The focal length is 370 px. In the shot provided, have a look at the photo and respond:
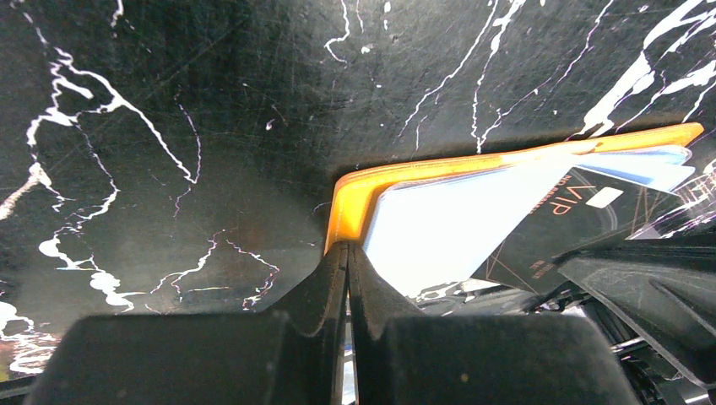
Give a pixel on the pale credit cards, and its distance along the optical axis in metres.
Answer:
(439, 224), 0.144 metres

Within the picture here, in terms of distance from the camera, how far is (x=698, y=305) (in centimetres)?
15.7

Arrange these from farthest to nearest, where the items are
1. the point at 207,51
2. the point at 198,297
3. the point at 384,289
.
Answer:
the point at 198,297 > the point at 384,289 > the point at 207,51

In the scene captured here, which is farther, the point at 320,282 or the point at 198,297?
the point at 198,297

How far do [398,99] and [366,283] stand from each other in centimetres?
4.9

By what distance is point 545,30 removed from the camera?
3.47 inches

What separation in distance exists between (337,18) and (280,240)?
0.275 feet

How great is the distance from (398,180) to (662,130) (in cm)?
11.5

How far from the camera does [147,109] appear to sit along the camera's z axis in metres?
0.075

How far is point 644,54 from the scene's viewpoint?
106mm

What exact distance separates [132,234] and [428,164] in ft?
0.307

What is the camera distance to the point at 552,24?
0.087 m

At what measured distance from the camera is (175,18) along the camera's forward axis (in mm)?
62

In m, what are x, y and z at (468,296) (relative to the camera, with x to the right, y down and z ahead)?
(0.095, 0.074, 0.298)

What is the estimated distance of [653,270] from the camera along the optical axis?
15.8cm

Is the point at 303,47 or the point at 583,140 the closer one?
the point at 303,47

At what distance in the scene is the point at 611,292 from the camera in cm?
17.5

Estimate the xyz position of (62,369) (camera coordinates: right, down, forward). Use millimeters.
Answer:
(-24, 14, 30)
